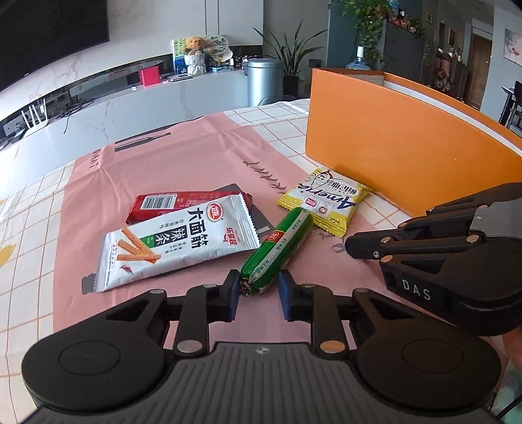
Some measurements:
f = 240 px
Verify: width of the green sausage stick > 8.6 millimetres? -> Yes.
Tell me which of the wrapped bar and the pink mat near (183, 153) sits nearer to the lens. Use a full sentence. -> Comparing the wrapped bar and the pink mat, the smaller distance from the camera belongs to the wrapped bar.
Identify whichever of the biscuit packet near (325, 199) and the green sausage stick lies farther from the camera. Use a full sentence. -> Looking at the biscuit packet near (325, 199) and the green sausage stick, the one further back is the biscuit packet.
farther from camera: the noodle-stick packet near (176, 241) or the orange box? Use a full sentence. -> Ranking the noodle-stick packet near (176, 241) and the orange box by depth, the farther comes out as the orange box.
